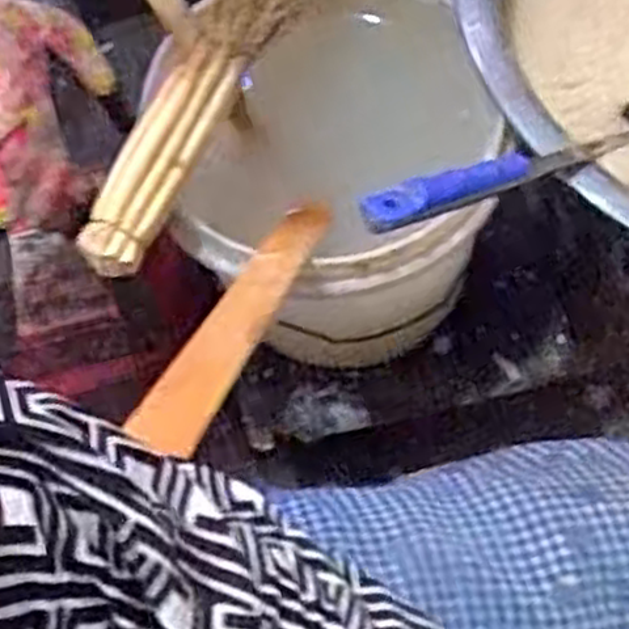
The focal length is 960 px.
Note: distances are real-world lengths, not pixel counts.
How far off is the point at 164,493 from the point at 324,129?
1.618ft

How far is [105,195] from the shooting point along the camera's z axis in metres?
0.592

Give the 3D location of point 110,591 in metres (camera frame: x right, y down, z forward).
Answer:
(-0.049, 0.067, 0.237)

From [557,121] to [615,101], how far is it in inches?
2.29

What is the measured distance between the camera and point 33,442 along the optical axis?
0.230 metres

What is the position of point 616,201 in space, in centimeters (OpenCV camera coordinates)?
(19.1, -7.2, 59.6)

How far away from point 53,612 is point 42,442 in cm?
3.9

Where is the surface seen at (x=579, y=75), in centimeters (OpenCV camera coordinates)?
(20.4, -18.4, 72.5)

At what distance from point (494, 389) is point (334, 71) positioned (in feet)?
1.027

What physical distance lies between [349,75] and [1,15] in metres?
0.245

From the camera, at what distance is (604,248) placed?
795 millimetres

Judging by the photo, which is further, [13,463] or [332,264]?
[332,264]

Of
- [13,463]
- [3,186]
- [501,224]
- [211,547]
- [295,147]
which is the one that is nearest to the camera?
[13,463]

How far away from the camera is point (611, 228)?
0.786 m

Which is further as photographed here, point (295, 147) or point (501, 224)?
point (501, 224)

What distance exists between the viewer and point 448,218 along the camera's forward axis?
23.81 inches

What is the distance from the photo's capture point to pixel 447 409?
83.5 centimetres

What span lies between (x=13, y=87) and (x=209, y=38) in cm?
13.9

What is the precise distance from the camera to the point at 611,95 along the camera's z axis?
0.716 m

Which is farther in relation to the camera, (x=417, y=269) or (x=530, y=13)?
(x=530, y=13)

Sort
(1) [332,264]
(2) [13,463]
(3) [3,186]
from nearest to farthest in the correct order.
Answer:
(2) [13,463]
(3) [3,186]
(1) [332,264]

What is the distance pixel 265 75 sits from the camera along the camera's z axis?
672mm

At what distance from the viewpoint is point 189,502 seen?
0.269 m
